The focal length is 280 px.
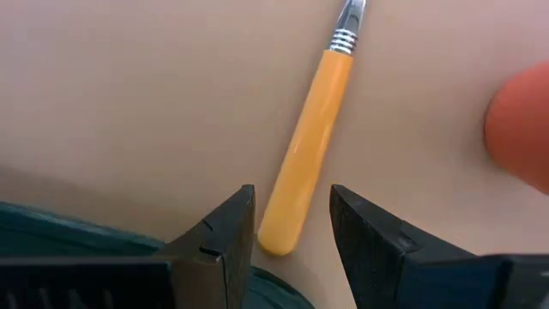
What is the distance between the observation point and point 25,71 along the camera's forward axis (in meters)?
0.128

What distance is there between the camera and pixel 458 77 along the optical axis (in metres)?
0.140

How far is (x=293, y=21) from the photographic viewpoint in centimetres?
13.2

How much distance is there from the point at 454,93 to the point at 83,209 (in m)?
0.197

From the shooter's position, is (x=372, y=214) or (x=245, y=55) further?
(x=245, y=55)

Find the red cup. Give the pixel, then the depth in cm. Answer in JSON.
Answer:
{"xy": [523, 129], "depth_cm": 11.7}

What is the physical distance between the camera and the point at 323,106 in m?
0.129

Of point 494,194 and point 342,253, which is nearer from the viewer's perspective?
point 342,253

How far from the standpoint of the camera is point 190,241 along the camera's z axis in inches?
2.44

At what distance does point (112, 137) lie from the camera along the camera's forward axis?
5.25 inches

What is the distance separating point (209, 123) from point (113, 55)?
0.055 m

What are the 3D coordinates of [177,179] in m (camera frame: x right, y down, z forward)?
(-0.048, 0.012, 0.137)

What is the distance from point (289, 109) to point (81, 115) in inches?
3.97

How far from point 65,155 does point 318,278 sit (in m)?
0.139

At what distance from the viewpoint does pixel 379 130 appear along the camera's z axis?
14.2 cm

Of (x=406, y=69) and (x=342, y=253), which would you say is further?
(x=406, y=69)

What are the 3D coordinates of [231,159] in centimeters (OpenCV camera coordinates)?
(-2.1, 0.2, 13.8)

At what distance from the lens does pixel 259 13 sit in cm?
13.1
